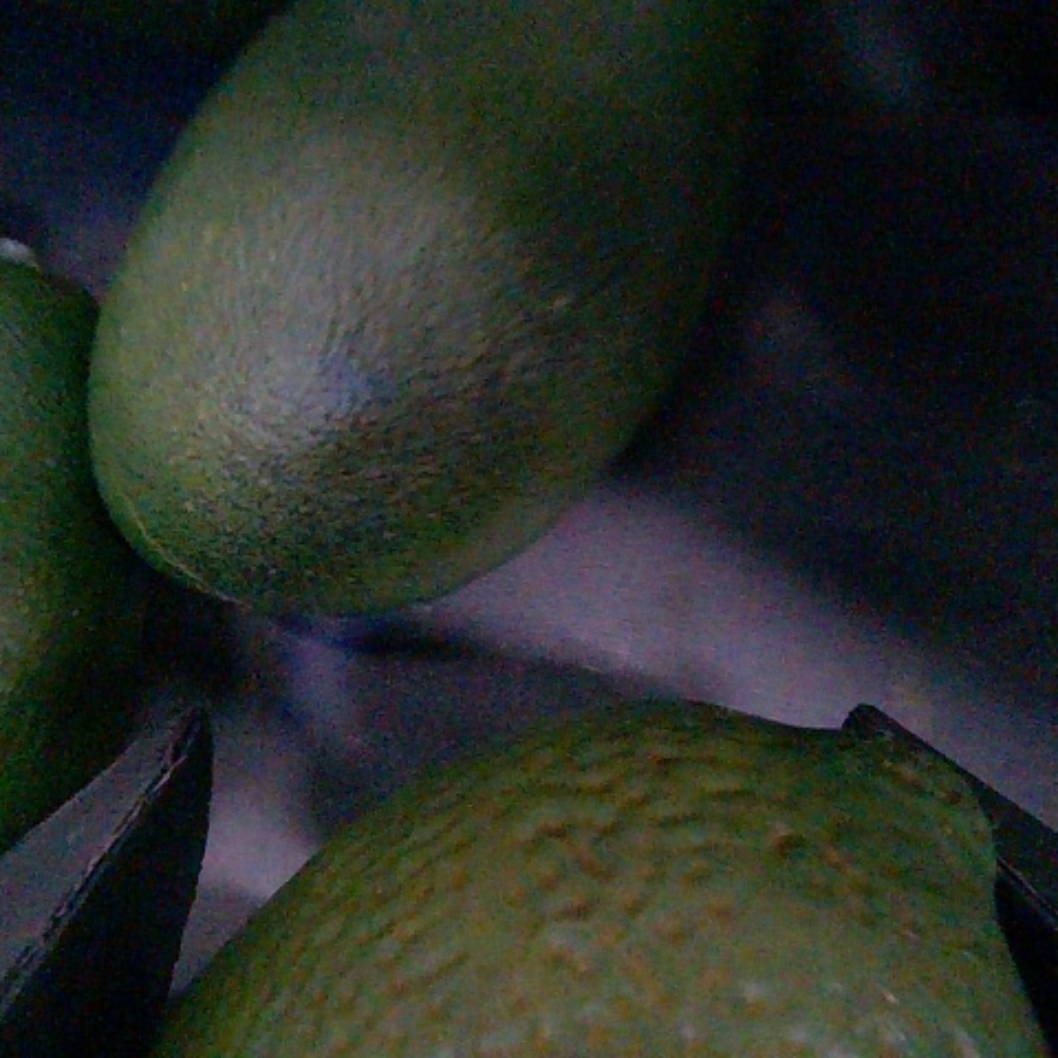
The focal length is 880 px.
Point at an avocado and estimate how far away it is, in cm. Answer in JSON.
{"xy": [404, 296], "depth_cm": 7.6}
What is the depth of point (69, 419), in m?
0.097
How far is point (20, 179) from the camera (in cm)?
12.1
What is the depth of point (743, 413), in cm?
12.1
